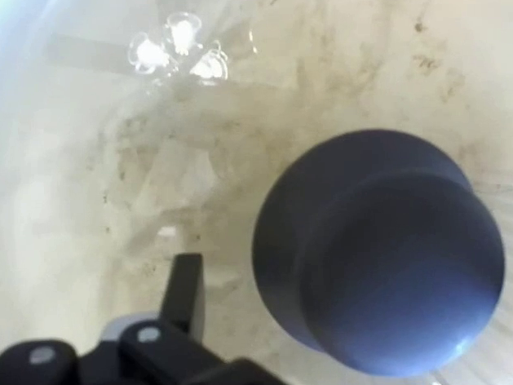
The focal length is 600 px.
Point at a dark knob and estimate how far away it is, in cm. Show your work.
Position in the image: (404, 276)
Opposite edges: (269, 193), (494, 309)
Size in pixels = √((494 − 269)² + (309 − 193)²) = 253 px
Real size ≈ 6.3 cm
Distance from the camera = focal length × real size / size in pixels = 600 × 6.3 / 253 = 14.9 cm
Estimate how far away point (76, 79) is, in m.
0.23
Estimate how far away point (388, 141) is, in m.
0.15
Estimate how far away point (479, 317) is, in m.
0.15
